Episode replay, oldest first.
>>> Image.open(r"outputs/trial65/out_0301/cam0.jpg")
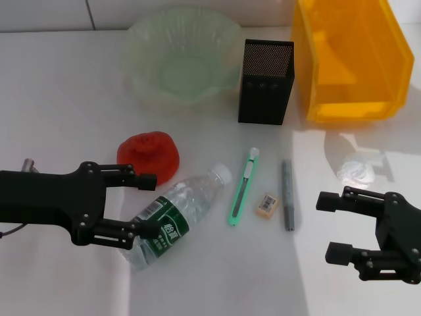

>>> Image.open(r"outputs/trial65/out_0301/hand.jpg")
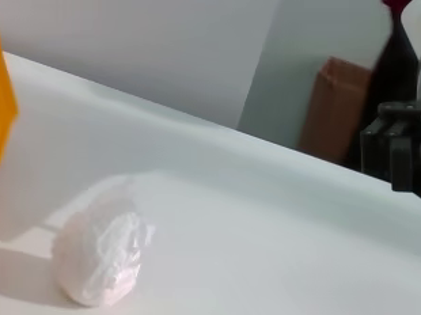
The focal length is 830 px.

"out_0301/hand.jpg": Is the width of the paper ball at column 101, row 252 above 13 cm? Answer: No.
